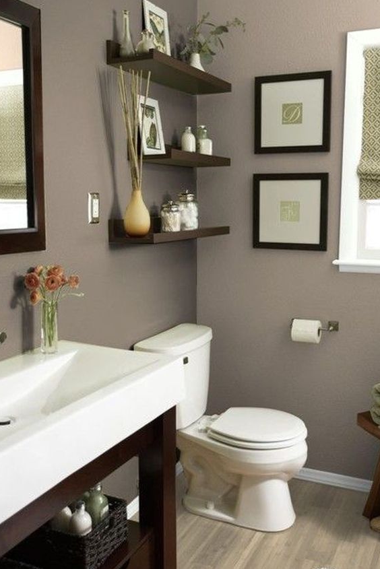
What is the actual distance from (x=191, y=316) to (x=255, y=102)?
1.09 meters

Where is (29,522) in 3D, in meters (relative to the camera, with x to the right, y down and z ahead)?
(-0.36, 0.53, 1.42)

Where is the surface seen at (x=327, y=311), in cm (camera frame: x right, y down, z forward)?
(65, 13, 297)

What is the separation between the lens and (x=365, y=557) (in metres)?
2.45

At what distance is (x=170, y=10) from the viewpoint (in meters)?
2.80

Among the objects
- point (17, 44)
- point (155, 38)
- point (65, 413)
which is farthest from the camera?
point (155, 38)

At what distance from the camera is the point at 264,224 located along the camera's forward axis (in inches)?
120

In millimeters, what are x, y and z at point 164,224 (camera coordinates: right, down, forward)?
(-105, -248, 2615)

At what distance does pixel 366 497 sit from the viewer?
2938 mm

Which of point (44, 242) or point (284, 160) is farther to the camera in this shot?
point (284, 160)

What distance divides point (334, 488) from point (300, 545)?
550 millimetres

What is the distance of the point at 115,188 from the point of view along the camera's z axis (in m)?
2.45

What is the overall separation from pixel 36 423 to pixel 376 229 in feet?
6.62

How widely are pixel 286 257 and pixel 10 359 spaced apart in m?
1.52

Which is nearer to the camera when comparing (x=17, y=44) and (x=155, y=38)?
(x=17, y=44)

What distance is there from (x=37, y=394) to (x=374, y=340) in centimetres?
166

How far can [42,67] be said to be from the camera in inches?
79.8

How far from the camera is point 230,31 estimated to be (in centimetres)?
301

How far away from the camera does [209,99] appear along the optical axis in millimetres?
3106

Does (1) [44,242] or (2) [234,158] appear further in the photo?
(2) [234,158]

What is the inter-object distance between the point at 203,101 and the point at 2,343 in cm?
181

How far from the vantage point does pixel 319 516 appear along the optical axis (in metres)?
2.77

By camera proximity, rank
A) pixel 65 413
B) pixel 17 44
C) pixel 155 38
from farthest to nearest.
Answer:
pixel 155 38, pixel 17 44, pixel 65 413
